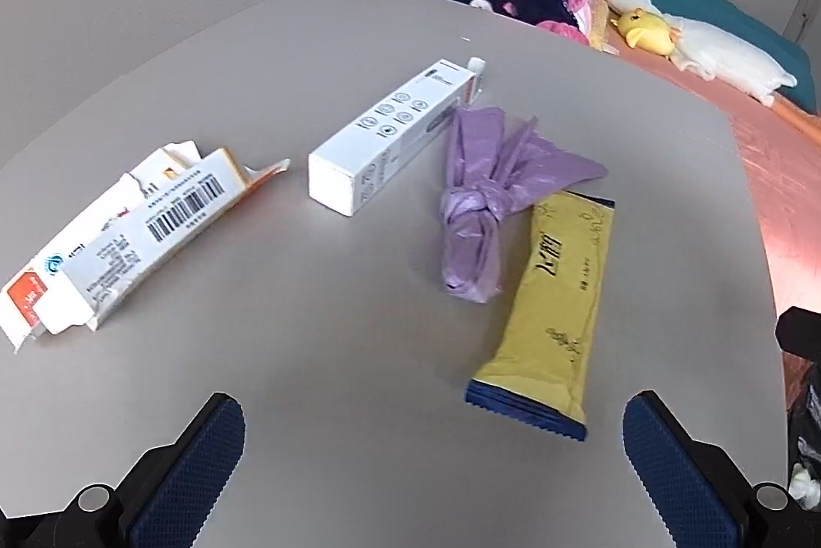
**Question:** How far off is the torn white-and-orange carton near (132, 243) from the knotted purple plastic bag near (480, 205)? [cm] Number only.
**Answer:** 15.5

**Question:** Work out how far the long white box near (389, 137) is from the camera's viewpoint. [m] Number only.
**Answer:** 0.228

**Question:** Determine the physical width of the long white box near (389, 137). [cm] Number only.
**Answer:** 3.6

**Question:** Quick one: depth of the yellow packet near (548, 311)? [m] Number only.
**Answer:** 0.181

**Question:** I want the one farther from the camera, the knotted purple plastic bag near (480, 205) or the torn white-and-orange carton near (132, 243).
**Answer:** knotted purple plastic bag

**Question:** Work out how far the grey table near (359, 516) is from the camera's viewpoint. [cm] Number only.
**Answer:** 14.2

